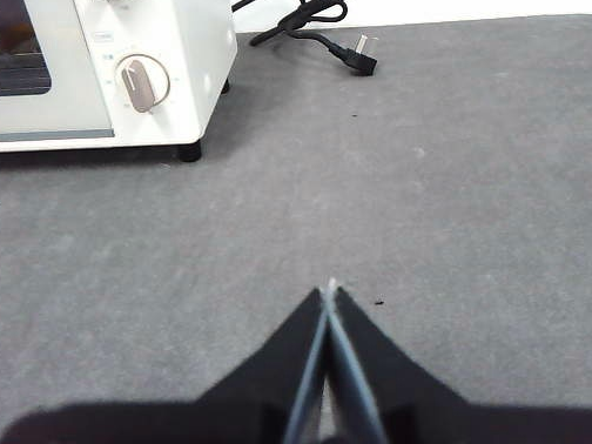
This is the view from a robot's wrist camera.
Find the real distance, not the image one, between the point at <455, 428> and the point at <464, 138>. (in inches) 16in or so.
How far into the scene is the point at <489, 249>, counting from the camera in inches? 13in.
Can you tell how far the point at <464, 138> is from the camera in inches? I'd say 17in.
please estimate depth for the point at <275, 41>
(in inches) Estimated at 27in.
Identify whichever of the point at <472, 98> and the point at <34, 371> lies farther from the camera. Farther: the point at <472, 98>
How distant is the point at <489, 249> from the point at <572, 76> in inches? roughly 12in
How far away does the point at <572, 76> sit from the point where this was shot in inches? Around 21in.
